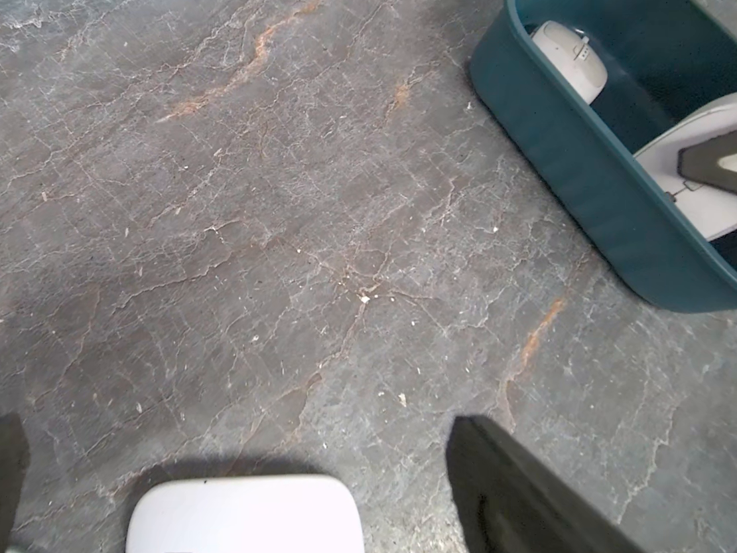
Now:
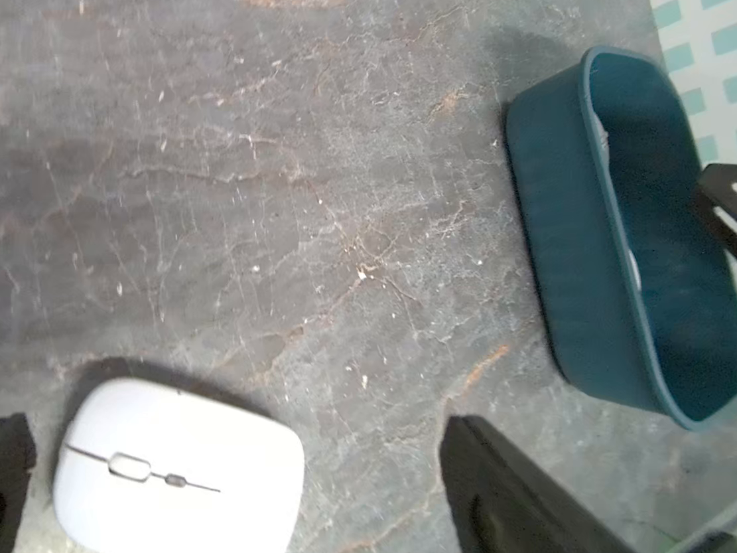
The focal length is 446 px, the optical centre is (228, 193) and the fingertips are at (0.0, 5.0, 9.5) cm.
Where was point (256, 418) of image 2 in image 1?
[289, 480]
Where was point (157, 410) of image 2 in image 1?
[191, 504]
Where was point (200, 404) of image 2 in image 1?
[229, 486]
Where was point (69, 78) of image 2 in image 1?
[50, 255]
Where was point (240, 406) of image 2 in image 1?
[273, 472]
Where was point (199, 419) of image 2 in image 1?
[232, 498]
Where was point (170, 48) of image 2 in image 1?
[122, 189]
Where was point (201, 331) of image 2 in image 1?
[222, 415]
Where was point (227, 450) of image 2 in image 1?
[267, 518]
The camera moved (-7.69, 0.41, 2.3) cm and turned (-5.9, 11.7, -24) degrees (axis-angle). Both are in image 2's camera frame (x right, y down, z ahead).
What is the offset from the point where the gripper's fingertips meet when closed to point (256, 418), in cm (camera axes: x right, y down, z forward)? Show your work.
Match in image 1: (289, 480)
Lens distortion: small
Corrected for the turn = (289, 480) rotated by (5.9, -11.7, 24) degrees = (91, 406)
Parallax in x = 91 - 256 = -165 px
Pixels from centre = 91 - 228 = -137 px
Depth = (focal length × move right - pixels from centre × move ahead) / parallax = (446 × (-7.69) - (-137) × 2.3) / (-165) = (-3429.74 - (-315.1)) / (-165) = -3114.64 / (-165) = 18.9 cm
Right of the camera ≈ 1.2 cm
Down from the camera ≈ 8.9 cm
Offset = (right, down, depth) - fingertips = (1.2, 8.9, 18.9) - (0.0, 5.0, 9.5) = (1.2, 3.9, 9.4) cm
Between the fingers? no
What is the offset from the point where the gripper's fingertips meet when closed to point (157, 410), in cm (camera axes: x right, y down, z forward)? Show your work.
Match in image 1: (191, 504)
Lens distortion: small
Corrected for the turn = (191, 504) rotated by (5.9, -11.7, 24) degrees = (-13, 399)
Parallax in x = -13 - 157 = -170 px
Pixels from centre = -13 - 228 = -241 px
Depth = (focal length × move right - pixels from centre × move ahead) / parallax = (446 × (-7.69) - (-241) × 2.3) / (-170) = (-3429.74 - (-554.3)) / (-170) = -2875.44 / (-170) = 16.9 cm
Right of the camera ≈ -2.7 cm
Down from the camera ≈ 7.7 cm
Offset = (right, down, depth) - fingertips = (-2.7, 7.7, 16.9) - (0.0, 5.0, 9.5) = (-2.7, 2.7, 7.4) cm
Between the fingers? no
